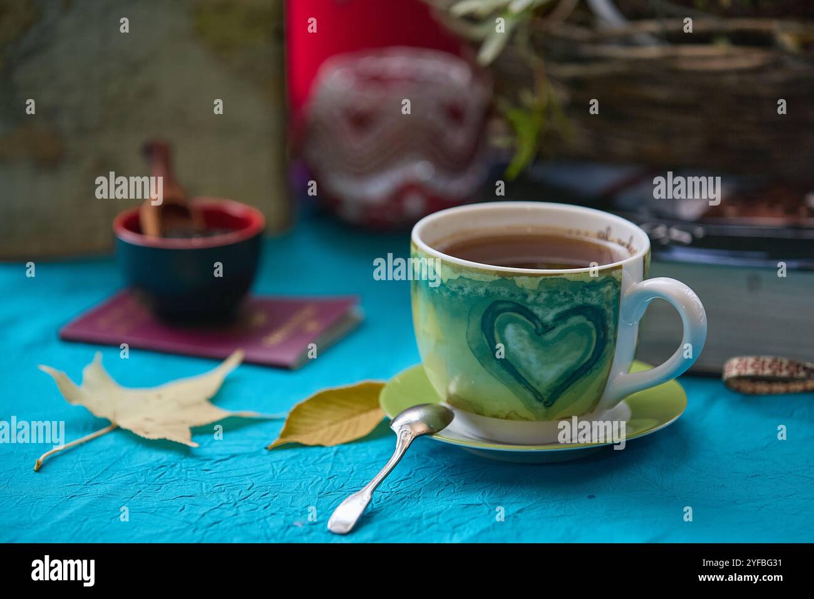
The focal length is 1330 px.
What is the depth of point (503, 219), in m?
0.628
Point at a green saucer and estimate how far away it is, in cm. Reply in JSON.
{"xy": [637, 425], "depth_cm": 59.4}
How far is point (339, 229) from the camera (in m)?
0.909
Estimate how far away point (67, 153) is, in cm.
81.7
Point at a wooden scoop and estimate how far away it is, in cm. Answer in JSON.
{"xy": [171, 200], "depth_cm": 73.4}
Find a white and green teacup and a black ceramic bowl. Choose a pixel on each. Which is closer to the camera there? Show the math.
White and green teacup: pixel (540, 322), depth: about 56.4 cm
Black ceramic bowl: pixel (193, 262), depth: about 70.2 cm
Depths: 56.4 < 70.2
Closer to the camera: white and green teacup
